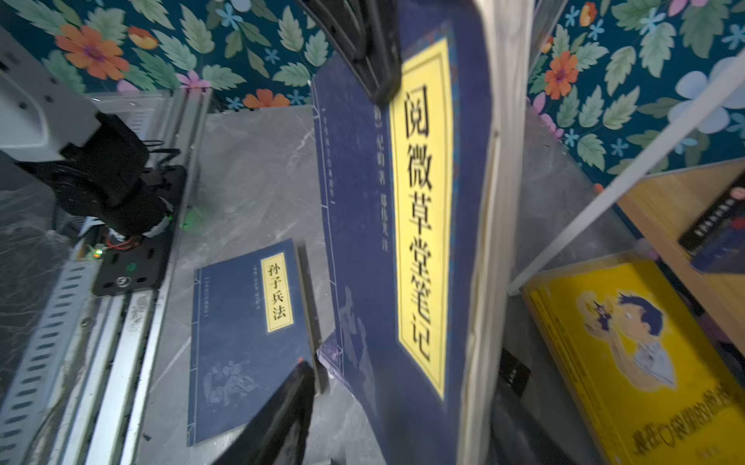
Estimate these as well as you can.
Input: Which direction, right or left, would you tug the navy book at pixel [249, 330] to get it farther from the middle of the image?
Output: left
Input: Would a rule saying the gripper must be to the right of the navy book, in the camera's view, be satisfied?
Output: yes
